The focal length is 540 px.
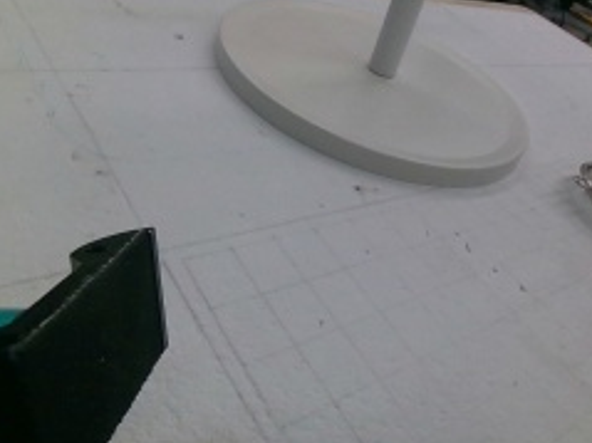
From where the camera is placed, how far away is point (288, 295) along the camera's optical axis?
20.0 cm

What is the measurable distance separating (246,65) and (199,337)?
17.8 centimetres

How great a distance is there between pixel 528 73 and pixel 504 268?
0.301 meters

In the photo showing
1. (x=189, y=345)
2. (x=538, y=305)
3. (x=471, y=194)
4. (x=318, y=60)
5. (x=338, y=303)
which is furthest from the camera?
(x=318, y=60)

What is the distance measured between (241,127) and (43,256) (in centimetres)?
12.2

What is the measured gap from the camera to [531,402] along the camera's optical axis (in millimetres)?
190

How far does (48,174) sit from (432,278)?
0.524 ft

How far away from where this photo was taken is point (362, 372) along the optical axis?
0.597ft

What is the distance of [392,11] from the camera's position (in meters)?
0.323

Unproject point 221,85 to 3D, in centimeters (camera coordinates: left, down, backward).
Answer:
(4.0, -7.5, -30.2)

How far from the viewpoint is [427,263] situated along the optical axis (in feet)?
0.770

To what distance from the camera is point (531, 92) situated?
0.439m

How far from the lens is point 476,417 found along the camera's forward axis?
18.0 centimetres

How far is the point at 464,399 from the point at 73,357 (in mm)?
154

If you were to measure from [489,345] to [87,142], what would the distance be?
7.30 inches

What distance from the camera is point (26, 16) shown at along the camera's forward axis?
0.985 ft

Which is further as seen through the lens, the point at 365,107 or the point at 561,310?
the point at 365,107

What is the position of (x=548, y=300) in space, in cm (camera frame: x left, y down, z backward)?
(-11.6, 3.7, -23.7)

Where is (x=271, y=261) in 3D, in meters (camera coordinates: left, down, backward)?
(0.009, 0.015, -0.211)

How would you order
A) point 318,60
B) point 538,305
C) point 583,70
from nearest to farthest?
point 538,305
point 318,60
point 583,70

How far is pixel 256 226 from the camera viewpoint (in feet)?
0.732

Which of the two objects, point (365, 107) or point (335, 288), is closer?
point (335, 288)
